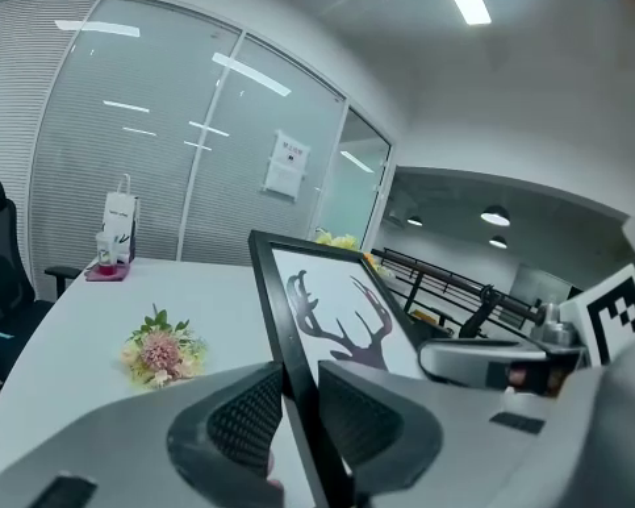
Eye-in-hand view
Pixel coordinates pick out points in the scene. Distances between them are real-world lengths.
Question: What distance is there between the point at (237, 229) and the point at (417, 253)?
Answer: around 451.3 centimetres

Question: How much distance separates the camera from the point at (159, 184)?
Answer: around 105.2 centimetres

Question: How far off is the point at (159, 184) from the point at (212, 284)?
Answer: around 91.5 centimetres

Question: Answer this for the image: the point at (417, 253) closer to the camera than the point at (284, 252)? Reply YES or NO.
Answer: NO

